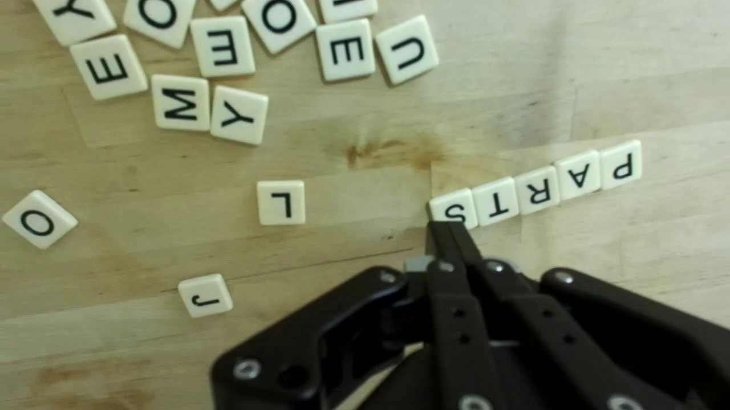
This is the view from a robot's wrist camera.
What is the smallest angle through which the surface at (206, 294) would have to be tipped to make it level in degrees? about 2 deg
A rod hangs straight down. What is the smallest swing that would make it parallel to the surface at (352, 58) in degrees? about 90 deg
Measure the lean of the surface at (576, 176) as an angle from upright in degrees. about 88 deg
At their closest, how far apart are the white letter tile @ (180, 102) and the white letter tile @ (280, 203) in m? about 0.028 meters
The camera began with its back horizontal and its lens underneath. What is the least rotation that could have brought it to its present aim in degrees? about 26 deg
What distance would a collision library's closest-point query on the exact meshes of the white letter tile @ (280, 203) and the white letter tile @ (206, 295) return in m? about 0.033 meters
